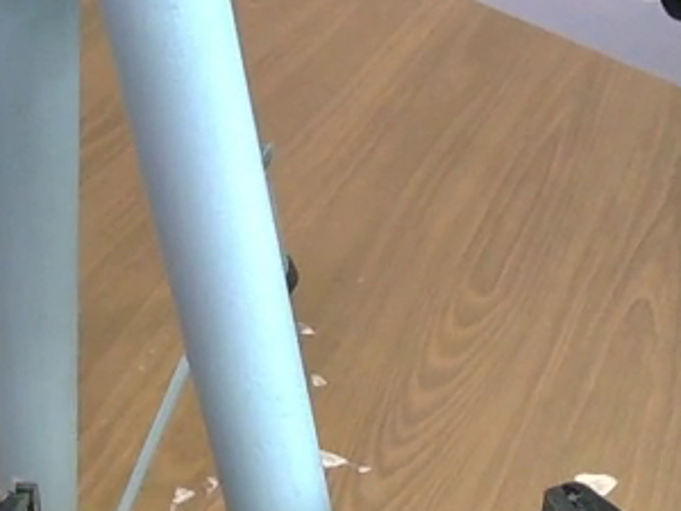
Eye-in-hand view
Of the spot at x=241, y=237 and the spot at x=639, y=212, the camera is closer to the spot at x=241, y=237.
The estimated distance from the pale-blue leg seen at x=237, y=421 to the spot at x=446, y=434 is 0.28 m.
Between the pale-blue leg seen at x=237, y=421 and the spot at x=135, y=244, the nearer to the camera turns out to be the pale-blue leg seen at x=237, y=421.
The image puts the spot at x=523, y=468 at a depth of 0.37 m.
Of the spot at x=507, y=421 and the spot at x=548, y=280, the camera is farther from the spot at x=548, y=280.
